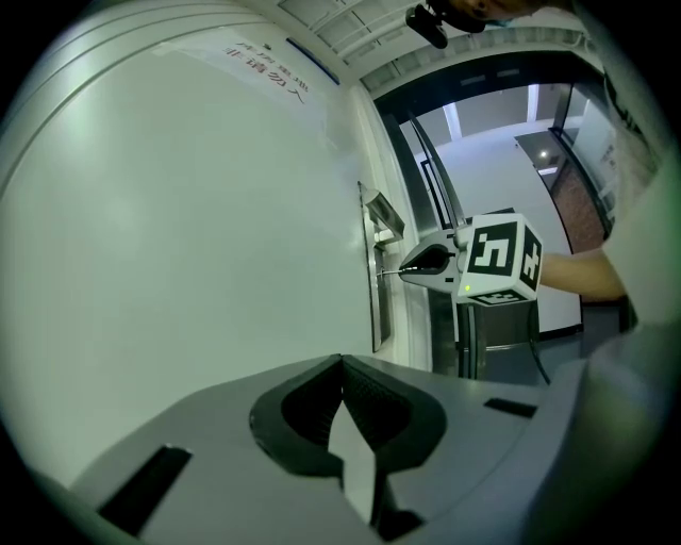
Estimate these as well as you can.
Operator: Which would the camera see as farther away: the key located at (385, 273) or the spot at (332, 259)?
Robot: The key located at (385, 273) is further.
Operator: Figure out whether the spot at (273, 351) or the lock plate located at (375, 303) is nearer the camera.
Robot: The spot at (273, 351), it seems.
Operator: Is the spot at (416, 341) more than 200 mm from where the picture was taken?
Robot: Yes.
Operator: Measured from the camera, is the spot at (370, 262) farther than the spot at (287, 170)?
Robot: Yes.
Operator: How far does the camera sit from the spot at (298, 254)?
Robot: 166 mm from the camera.
